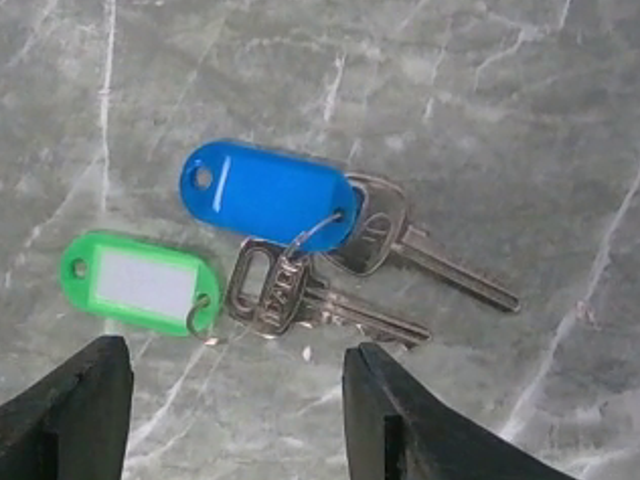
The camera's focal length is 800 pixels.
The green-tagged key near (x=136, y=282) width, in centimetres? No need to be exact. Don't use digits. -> two centimetres
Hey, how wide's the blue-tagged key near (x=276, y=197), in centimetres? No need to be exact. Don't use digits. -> two centimetres
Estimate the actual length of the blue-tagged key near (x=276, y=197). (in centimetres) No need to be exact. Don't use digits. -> five centimetres
